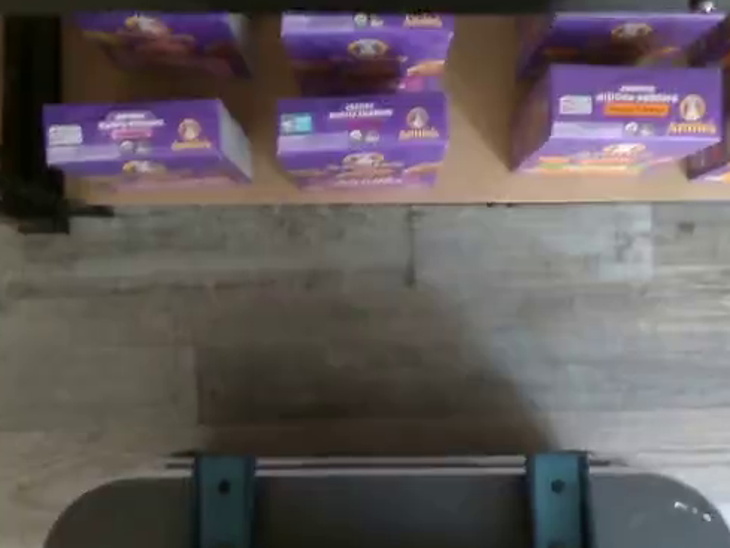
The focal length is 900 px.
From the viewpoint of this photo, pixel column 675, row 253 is 0.992 meters away.
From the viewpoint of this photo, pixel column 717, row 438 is 0.982 meters away.
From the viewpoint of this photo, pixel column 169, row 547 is 0.654 meters away.
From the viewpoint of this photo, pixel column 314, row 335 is 0.995 meters away.
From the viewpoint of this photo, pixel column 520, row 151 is 0.875 meters away.
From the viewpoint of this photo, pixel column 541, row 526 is 0.621 meters away.
